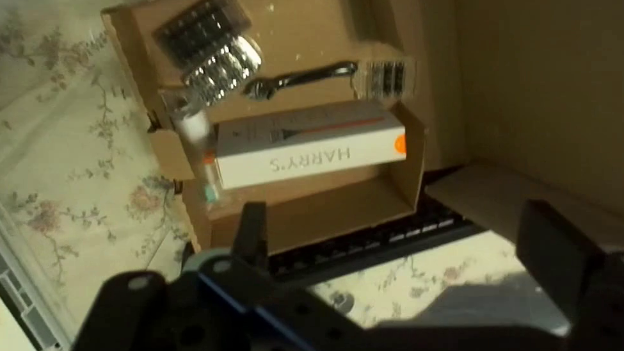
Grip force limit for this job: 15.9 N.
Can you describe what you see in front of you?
An open brown container holds a white box with lettering on it, a slim dark-handled item and some clear plastic packs. It rests near a black keyboard-like object on a pale cloth with a floral pattern. Dark gripper parts fill the bottom of the view.
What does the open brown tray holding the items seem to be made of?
Cardboard
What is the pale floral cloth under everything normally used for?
It is normally used to cover and protect a surface such as a table.
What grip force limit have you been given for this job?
The grip force limit is 15.9 N.
What's the z-distance of the spot at x=311, y=149 from the camera (cm)? Leave out the unit.
46.0
